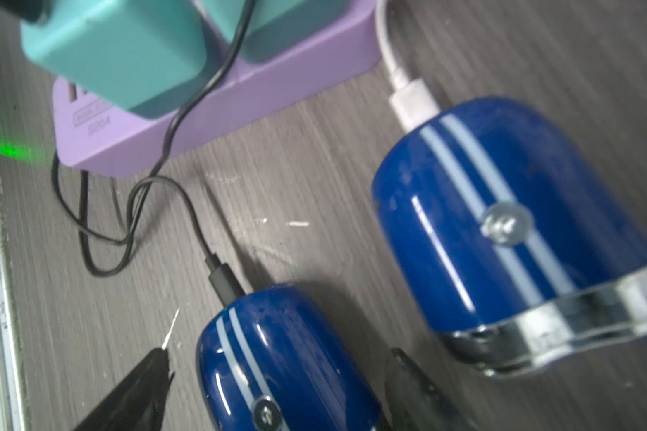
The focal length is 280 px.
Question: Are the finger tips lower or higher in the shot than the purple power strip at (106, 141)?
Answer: Lower.

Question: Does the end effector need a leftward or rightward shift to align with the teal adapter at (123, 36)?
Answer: Left.

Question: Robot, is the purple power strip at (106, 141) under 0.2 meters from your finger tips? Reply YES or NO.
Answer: YES.

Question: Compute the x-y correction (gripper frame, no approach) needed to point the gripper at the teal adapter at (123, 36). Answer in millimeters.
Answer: Left: 46 millimeters; up: 92 millimeters.

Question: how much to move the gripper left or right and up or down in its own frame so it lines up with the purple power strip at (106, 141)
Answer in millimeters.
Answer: Left: 81 millimeters; up: 55 millimeters.

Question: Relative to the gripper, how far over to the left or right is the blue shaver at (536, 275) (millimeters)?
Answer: Right: 59 millimeters.

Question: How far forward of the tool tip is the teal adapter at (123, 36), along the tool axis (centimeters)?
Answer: 2.7 centimeters.

